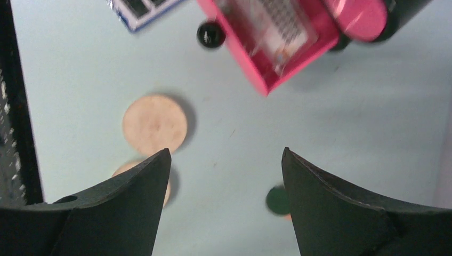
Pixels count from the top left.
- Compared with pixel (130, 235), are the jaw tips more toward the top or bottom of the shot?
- The jaw tips are nearer the top of the shot than pixel (130, 235).
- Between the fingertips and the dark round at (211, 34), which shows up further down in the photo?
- In the photo, the fingertips appear further down.
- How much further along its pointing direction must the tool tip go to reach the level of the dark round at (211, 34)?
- Approx. 14.1 cm.
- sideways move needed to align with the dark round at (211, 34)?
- Roughly 1.5 cm to the left.
